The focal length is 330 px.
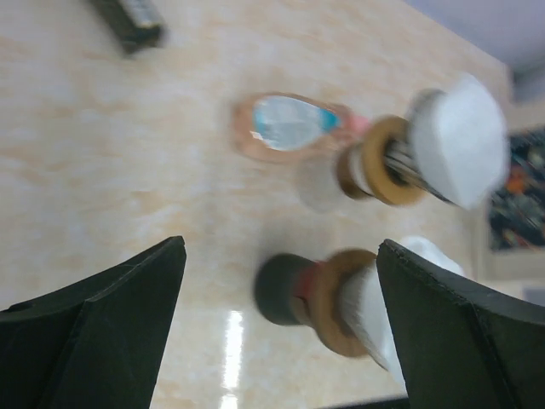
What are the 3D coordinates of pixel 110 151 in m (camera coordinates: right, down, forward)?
(-0.181, -0.058, 0.359)

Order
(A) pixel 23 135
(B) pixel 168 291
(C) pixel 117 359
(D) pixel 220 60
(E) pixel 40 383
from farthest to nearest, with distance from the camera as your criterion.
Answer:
(D) pixel 220 60 → (A) pixel 23 135 → (B) pixel 168 291 → (C) pixel 117 359 → (E) pixel 40 383

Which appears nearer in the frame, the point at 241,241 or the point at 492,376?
the point at 492,376

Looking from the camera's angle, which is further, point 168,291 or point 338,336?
point 338,336

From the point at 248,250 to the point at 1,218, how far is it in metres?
0.252

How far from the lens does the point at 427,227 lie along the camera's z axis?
58.4cm

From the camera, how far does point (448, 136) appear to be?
0.268 metres

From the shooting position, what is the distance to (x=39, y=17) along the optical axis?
0.344m

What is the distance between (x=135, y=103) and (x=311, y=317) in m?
0.300

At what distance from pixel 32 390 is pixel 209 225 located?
338 mm

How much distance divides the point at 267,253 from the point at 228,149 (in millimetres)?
142

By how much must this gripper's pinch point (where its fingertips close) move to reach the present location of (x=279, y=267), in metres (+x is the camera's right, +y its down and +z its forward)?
(0.003, 0.059, 0.263)

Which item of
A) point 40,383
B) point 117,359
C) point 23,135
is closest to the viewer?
point 40,383

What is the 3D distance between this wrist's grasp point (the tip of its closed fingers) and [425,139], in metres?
0.187

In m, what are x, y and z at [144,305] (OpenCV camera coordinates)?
(-0.043, 0.032, 0.107)

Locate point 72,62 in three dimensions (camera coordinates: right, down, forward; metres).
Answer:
(-0.219, -0.152, 0.352)

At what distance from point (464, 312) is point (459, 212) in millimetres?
635

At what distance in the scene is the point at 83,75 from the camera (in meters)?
0.356

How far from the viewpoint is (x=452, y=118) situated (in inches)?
10.70

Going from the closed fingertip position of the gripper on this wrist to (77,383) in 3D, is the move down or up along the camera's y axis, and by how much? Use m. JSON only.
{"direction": "down", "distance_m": 0.021}

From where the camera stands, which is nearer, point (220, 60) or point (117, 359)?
point (117, 359)

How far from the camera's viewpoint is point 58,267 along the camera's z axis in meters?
0.323

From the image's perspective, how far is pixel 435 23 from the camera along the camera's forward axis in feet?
2.243

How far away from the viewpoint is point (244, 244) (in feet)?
1.372

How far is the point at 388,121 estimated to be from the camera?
1.186 ft

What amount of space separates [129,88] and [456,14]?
26.32 inches

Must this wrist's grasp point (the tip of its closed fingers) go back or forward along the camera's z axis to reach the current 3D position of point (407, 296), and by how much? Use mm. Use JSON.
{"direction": "back", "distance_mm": 37}
